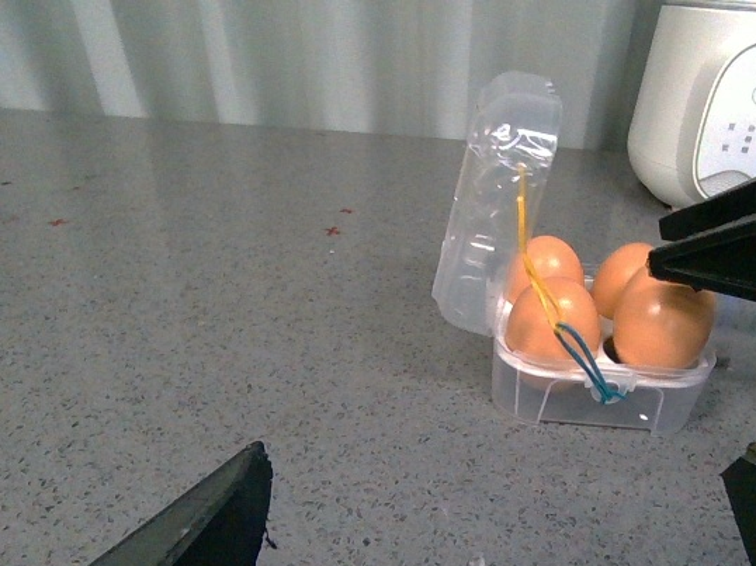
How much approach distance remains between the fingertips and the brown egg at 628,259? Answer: 18.6 cm
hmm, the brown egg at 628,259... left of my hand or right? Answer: right
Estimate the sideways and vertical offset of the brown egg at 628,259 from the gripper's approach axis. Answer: right 8.1 cm; down 3.3 cm
